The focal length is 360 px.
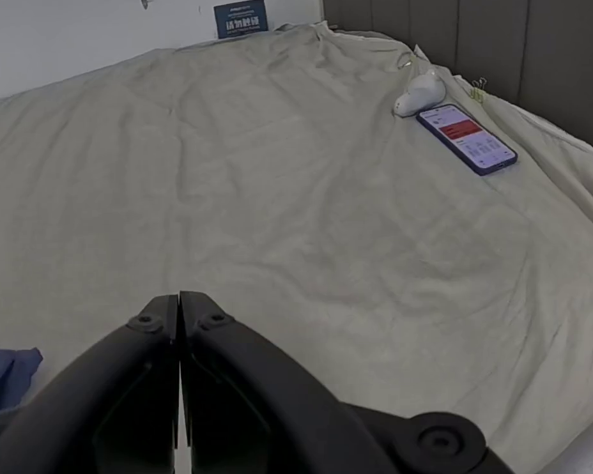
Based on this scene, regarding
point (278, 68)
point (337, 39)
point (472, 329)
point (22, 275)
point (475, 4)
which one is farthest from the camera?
point (337, 39)

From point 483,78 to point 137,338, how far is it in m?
0.648

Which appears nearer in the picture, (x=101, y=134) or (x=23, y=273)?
(x=23, y=273)

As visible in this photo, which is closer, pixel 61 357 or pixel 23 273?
pixel 61 357

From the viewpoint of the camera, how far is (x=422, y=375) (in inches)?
11.00

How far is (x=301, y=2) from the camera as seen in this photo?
1.076 metres

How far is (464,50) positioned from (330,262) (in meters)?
0.483

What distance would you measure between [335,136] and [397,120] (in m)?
0.106

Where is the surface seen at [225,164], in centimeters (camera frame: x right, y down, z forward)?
(-9.5, -9.7, 47.9)

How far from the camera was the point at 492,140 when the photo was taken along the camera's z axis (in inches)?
18.86

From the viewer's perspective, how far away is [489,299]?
32.2 centimetres

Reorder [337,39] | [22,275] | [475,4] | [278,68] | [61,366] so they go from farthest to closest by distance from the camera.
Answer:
[337,39] → [278,68] → [475,4] → [22,275] → [61,366]

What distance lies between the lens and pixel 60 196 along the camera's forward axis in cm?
42.8

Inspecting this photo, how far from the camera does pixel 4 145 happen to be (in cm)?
53.8

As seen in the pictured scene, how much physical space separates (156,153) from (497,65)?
572 mm

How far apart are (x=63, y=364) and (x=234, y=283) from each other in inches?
6.84

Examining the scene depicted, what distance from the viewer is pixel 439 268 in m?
0.351

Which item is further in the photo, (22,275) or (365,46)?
(365,46)

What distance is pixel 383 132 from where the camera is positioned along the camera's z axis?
51.4cm

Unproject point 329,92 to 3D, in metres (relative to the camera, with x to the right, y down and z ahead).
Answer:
(0.067, -0.250, 0.619)

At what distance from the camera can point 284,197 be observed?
0.431 meters

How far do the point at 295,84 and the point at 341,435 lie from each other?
68.7cm

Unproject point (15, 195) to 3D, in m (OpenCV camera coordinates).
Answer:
(-0.410, -0.040, 0.423)
